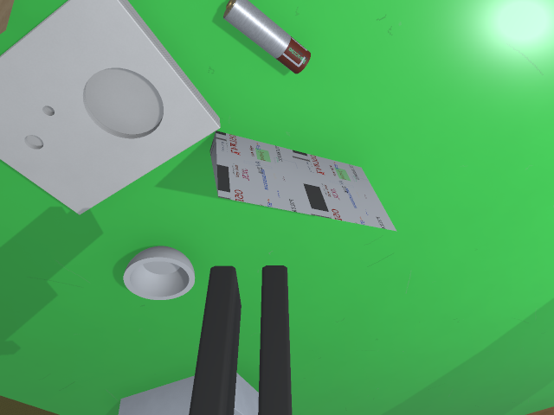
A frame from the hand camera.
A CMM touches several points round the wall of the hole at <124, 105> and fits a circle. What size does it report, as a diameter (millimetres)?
42mm.
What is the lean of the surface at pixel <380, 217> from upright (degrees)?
0 degrees.
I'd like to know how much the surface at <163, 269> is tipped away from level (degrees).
0 degrees.
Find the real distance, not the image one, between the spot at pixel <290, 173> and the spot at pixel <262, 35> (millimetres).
81mm.
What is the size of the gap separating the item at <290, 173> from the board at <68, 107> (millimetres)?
6mm.
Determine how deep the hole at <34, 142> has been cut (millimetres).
4mm.
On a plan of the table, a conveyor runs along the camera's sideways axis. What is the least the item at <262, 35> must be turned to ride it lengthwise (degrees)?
39 degrees.
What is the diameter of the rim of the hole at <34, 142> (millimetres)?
10mm.
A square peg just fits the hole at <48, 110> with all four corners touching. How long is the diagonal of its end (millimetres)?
6mm.
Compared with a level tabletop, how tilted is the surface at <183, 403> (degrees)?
90 degrees.
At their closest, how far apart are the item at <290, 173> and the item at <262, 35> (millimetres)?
53mm.
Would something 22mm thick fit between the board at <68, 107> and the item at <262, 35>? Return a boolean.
True
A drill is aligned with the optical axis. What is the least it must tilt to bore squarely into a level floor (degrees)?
42 degrees.
